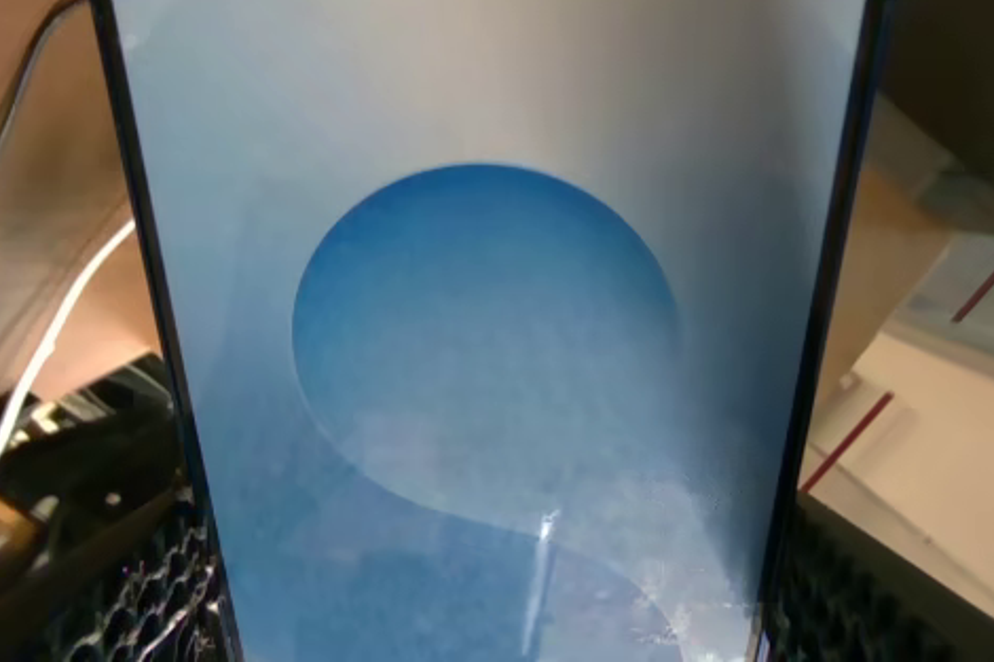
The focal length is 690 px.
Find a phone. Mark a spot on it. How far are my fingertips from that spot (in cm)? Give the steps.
Where the fingertips would meet: pixel (486, 525), depth ≈ 9.5 cm
Phone: pixel (491, 113), depth ≈ 6.8 cm
Forward = object depth - fingertip depth = 6.8 - 9.5 = -2.7 cm
Right of the fingertips ≈ 0.1 cm
Down from the fingertips ≈ -5.1 cm
Total distance = √(forward² + right² + down²) = √((-2.7)² + 0.1² + (-5.1)²) = 5.8 cm
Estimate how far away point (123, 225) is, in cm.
57.3
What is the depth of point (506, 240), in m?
0.073
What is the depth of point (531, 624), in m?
0.091
